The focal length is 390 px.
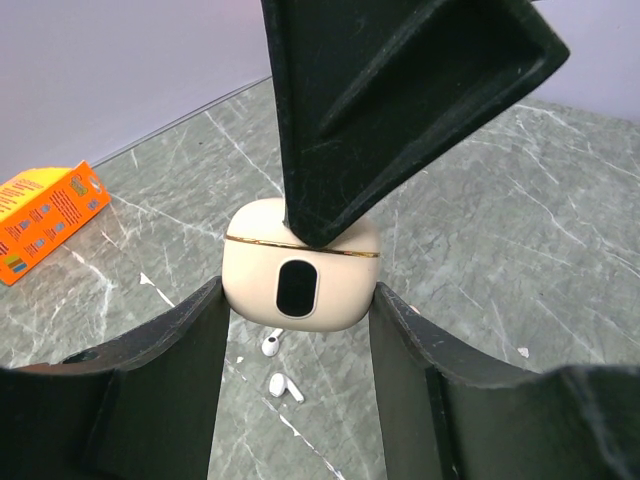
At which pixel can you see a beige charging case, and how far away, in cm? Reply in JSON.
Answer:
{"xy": [301, 275], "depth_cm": 12.4}

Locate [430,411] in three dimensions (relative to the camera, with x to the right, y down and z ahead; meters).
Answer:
(0.020, 0.030, 0.068)

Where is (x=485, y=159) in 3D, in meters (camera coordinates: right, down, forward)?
(0.220, -0.110, 0.514)

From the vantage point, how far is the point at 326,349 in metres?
0.348

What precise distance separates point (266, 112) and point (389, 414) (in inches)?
25.50

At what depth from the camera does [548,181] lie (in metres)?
0.471

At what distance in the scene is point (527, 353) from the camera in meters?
0.323

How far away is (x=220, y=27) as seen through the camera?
0.697m

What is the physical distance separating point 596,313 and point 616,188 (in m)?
0.193

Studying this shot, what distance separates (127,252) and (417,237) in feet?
1.122

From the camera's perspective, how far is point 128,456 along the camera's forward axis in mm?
71

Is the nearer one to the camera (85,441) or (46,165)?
(85,441)

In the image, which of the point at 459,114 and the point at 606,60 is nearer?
the point at 459,114

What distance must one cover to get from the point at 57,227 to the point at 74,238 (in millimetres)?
24

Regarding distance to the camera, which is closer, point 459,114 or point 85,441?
point 85,441

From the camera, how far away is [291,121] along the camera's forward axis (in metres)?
0.101

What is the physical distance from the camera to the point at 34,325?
0.407m

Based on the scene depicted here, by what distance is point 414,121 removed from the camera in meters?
0.095
